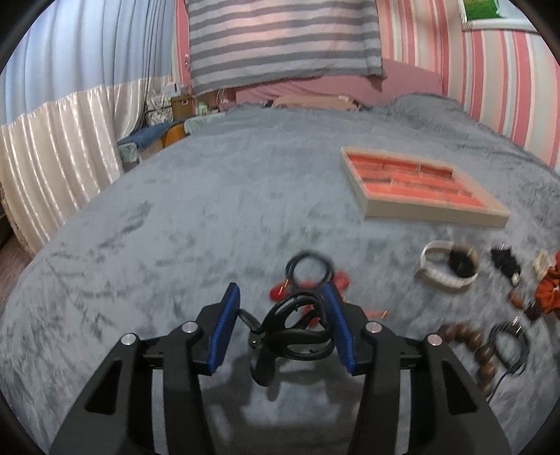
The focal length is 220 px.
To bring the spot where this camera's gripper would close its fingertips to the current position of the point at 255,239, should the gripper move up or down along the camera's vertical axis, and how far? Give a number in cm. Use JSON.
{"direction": "up", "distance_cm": 2.3}

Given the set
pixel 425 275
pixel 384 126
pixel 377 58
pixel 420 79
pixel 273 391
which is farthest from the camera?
pixel 420 79

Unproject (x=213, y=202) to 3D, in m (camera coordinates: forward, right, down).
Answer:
(0.331, -0.107, -0.044)

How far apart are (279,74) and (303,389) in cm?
200.5

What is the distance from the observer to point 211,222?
0.286m

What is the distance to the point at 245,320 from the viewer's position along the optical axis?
0.364 ft

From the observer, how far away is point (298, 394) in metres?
0.119

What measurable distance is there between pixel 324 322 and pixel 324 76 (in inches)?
78.03

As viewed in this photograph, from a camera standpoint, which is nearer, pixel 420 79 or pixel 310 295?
pixel 310 295

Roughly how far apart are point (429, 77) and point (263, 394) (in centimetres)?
244.0

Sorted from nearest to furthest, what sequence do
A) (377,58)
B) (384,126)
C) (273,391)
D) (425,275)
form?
1. (273,391)
2. (425,275)
3. (384,126)
4. (377,58)

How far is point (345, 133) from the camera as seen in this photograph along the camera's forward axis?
2.401ft

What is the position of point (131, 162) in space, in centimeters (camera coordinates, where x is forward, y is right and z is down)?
(129.6, -114.0, -51.5)

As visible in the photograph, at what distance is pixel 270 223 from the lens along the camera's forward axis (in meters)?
0.278

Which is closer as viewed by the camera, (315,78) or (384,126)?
(384,126)

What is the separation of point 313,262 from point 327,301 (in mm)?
122

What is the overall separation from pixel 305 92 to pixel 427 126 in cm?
109.9

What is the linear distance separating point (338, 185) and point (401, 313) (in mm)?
255

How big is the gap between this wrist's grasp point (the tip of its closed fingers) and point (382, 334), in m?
0.074

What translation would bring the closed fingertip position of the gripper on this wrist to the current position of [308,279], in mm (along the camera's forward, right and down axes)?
(73, 27, 14)

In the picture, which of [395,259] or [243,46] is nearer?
[395,259]

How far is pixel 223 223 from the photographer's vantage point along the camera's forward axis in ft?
0.932

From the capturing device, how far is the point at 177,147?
0.670 meters

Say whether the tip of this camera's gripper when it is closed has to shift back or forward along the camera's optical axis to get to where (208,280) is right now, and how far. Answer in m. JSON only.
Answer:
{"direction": "forward", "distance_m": 0.075}

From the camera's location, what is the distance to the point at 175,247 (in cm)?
24.5

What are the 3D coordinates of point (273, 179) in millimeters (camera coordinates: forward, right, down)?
(394, -14, -94)

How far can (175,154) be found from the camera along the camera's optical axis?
0.594m
